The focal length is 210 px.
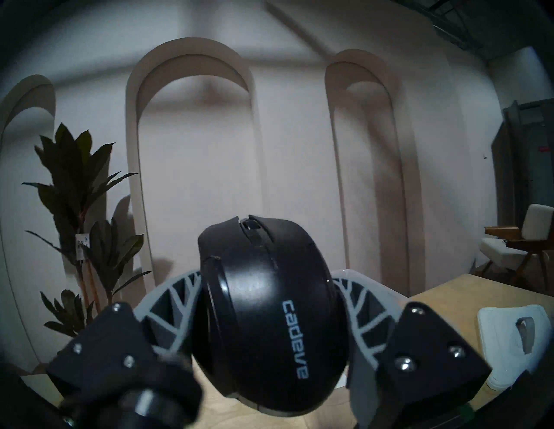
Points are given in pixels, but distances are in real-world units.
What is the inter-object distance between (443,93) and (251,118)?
6.188 ft

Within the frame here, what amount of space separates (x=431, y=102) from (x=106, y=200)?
261.9cm

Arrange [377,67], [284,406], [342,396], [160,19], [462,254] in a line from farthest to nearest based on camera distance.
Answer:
[462,254] > [377,67] > [160,19] > [342,396] > [284,406]

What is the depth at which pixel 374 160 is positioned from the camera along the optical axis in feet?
5.670

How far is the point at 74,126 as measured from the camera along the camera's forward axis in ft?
3.327

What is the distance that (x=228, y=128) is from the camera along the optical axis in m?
1.419

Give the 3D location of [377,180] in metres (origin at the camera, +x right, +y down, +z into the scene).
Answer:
(0.889, -0.280, 1.737)

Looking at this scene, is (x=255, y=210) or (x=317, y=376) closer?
(x=317, y=376)

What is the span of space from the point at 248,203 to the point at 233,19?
4.195 ft

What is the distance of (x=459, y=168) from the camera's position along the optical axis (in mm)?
1745

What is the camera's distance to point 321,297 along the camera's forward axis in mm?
85

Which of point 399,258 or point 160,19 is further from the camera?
point 399,258

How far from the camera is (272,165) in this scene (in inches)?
52.29

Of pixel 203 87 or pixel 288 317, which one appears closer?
pixel 288 317

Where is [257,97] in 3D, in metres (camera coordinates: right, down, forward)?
(-0.101, -0.739, 1.295)

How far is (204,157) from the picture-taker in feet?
4.556

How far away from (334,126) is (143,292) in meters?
1.774

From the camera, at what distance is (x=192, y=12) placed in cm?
115.8

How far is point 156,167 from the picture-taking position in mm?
1324

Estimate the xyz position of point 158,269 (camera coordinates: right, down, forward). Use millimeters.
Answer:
(-769, 376, 1342)

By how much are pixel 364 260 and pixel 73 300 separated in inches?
78.66

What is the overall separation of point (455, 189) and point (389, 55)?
52.65 inches

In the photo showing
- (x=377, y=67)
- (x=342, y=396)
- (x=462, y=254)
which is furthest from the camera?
(x=462, y=254)
